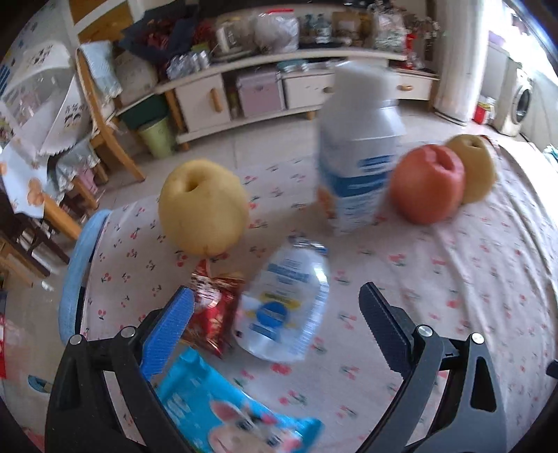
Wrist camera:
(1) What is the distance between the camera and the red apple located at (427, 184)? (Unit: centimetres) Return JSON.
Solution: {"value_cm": 14.2}
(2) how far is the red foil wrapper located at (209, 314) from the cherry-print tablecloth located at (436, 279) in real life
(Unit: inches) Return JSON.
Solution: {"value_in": 7.4}
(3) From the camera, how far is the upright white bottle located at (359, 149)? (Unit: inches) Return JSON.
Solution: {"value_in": 4.5}
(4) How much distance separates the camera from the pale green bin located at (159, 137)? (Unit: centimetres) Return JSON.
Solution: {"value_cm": 104.2}
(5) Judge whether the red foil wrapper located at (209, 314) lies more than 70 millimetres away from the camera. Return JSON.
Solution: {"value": true}
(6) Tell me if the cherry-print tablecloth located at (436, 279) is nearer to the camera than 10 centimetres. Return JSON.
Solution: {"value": false}
